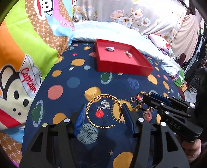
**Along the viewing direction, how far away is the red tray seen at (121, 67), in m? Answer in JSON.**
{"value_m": 0.272}

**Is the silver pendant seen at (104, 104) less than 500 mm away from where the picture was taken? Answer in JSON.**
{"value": true}

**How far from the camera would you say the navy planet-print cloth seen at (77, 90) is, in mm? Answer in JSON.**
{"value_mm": 209}

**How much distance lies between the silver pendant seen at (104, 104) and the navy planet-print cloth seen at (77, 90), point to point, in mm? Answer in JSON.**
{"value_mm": 83}

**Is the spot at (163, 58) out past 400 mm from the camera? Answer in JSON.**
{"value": true}

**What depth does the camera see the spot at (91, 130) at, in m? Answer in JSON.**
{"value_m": 0.150}

